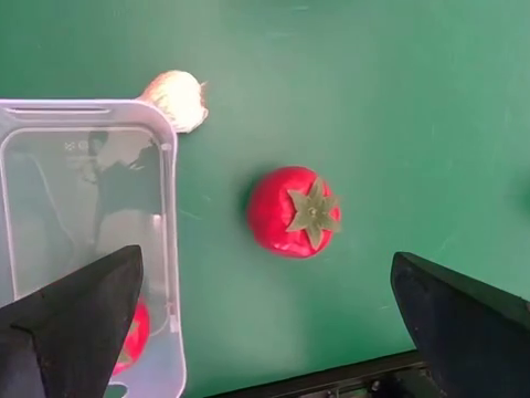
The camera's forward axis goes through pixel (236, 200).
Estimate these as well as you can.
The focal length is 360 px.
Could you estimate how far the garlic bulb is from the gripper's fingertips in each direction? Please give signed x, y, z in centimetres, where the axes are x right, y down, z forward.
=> (-5.4, -9.3, 13.8)
